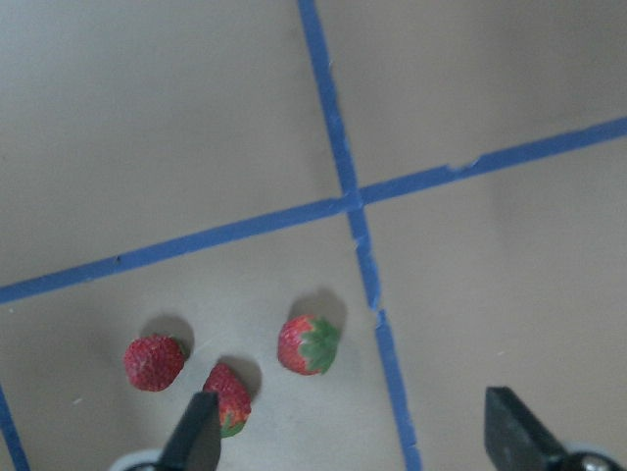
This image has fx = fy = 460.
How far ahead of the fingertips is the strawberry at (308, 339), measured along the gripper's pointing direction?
around 7.2 cm
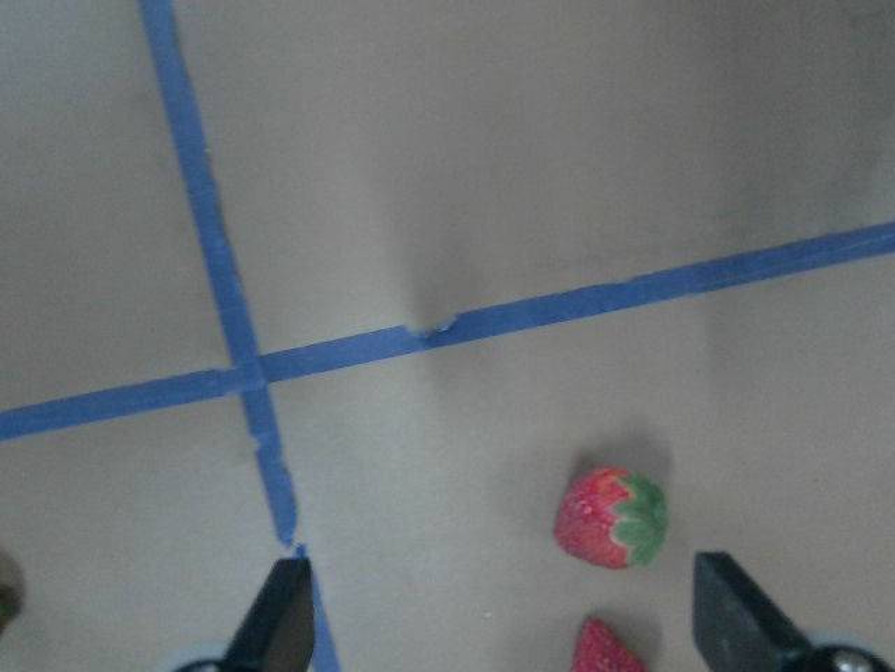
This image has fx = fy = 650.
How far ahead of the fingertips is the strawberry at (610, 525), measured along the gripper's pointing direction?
around 3.4 cm
